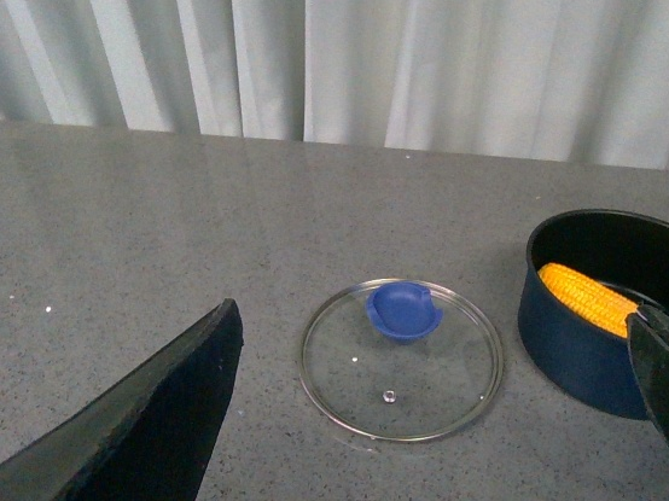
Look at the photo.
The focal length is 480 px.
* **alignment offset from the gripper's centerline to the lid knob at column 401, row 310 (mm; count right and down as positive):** 4, 181
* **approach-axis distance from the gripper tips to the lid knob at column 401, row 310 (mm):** 212
